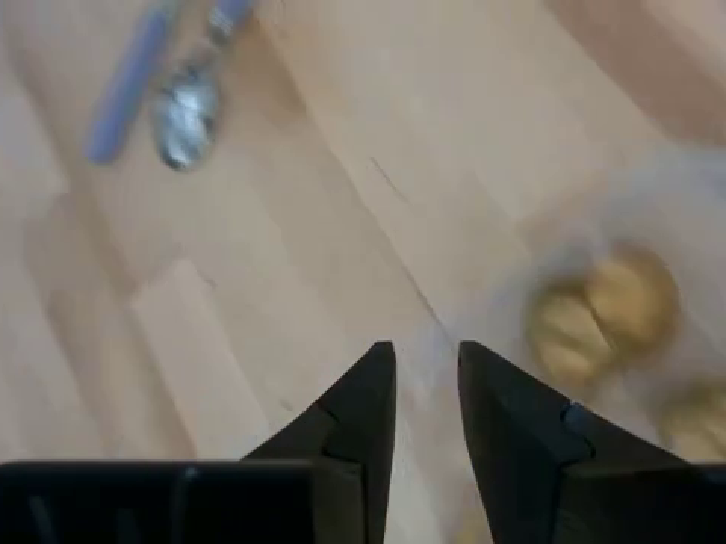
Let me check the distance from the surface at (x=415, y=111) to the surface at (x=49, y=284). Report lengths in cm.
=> Around 22.5 cm.
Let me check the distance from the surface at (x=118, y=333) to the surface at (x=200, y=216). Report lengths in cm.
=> Around 7.6 cm.
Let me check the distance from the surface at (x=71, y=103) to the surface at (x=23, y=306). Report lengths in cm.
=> Around 12.1 cm.
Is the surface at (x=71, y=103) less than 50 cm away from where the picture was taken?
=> Yes.
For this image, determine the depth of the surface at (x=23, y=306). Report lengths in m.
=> Around 0.289 m.
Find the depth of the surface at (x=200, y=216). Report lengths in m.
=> Around 0.254 m.
